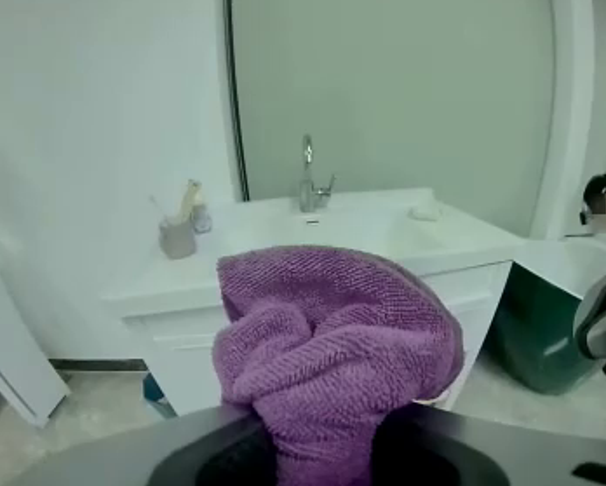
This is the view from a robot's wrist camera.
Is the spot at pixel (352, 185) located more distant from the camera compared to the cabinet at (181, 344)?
Yes

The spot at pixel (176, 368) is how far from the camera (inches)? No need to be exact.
23in

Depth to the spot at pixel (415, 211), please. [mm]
841mm

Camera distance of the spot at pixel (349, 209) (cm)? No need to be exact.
94cm

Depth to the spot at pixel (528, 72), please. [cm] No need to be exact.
98cm

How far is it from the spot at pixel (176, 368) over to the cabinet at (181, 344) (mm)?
95mm

